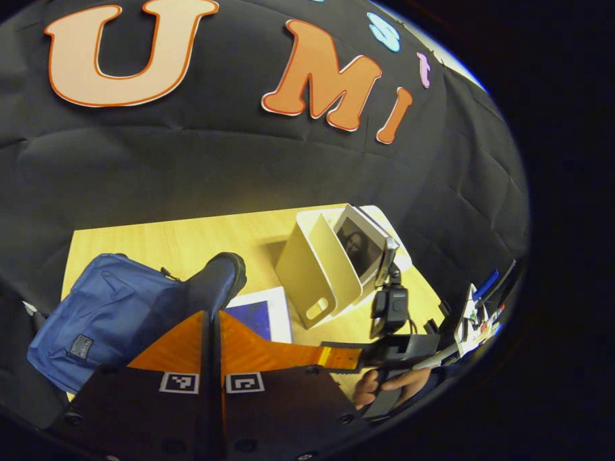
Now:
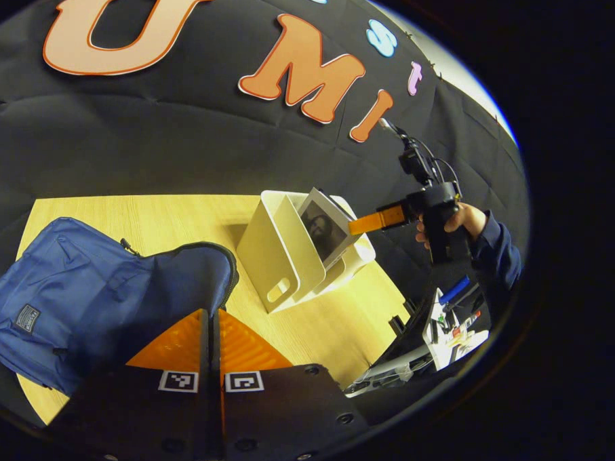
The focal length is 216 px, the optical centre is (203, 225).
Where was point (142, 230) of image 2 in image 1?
[181, 256]
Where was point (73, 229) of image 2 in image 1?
[115, 264]
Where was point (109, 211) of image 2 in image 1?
[148, 239]
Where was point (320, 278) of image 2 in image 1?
[357, 293]
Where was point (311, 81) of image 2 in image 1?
[333, 90]
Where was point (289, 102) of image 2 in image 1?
[314, 115]
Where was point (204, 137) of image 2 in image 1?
[234, 159]
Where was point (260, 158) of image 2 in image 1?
[292, 174]
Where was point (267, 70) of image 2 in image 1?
[288, 84]
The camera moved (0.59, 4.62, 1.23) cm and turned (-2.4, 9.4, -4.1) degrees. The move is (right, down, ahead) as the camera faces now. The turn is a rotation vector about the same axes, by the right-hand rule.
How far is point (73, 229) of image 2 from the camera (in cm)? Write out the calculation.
Same point in image 1: (115, 264)
Lens distortion: too large to triangulate
Depth by eye ≈ 34.6 cm
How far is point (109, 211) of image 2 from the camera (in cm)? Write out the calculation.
Same point in image 1: (148, 239)
Lens distortion: too large to triangulate
Depth by eye ≈ 57.8 cm
